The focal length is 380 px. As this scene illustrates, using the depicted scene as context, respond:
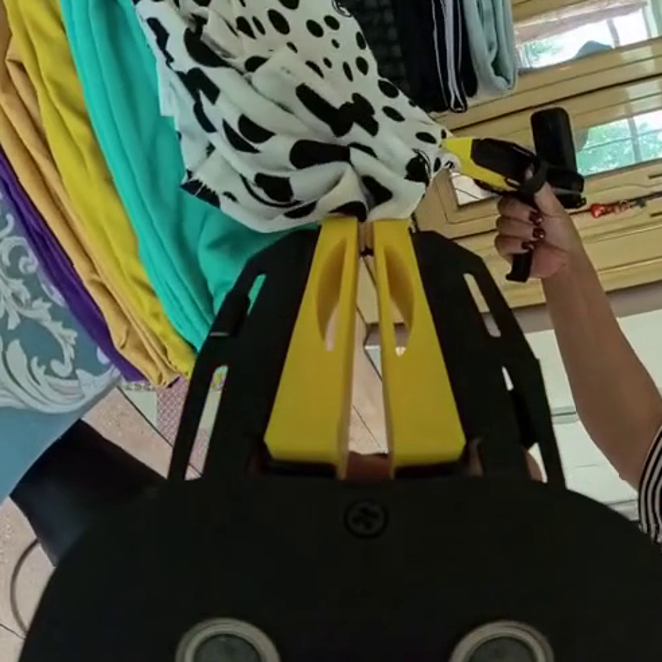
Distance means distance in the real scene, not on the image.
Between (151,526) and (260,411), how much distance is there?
0.100 feet

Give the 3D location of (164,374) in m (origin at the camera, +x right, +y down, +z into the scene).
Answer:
(-0.182, 0.054, 0.403)

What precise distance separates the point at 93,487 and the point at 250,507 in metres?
0.40

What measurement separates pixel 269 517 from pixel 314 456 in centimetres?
1.7

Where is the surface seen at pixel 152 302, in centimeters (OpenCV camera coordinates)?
(-16.6, -2.0, 33.5)

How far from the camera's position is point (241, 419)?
0.07 meters

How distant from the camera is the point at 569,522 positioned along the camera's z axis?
0.164 ft

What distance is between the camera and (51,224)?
0.30 metres

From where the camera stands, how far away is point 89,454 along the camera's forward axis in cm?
37.4

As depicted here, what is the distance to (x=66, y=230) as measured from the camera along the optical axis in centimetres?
31.0

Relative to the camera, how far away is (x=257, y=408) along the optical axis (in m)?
0.08

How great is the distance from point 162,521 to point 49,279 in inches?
14.92

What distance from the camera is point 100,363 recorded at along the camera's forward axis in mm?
379

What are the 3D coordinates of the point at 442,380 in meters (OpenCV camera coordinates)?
(0.023, 0.011, 0.078)

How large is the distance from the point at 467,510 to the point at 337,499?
20mm

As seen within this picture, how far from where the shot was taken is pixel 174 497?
59 millimetres

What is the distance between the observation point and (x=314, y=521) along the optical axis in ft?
0.18
